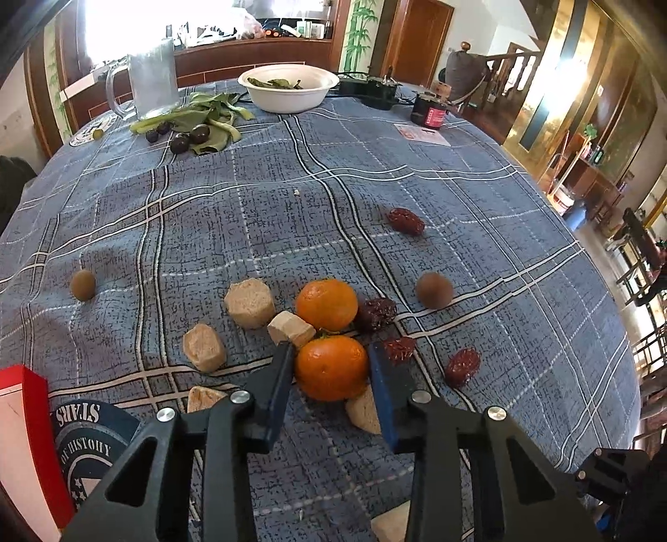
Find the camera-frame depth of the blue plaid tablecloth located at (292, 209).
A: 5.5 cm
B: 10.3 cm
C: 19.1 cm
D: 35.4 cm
C

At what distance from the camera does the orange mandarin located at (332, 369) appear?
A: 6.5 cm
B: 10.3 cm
B

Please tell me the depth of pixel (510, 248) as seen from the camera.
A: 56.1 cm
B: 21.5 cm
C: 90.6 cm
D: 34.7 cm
B

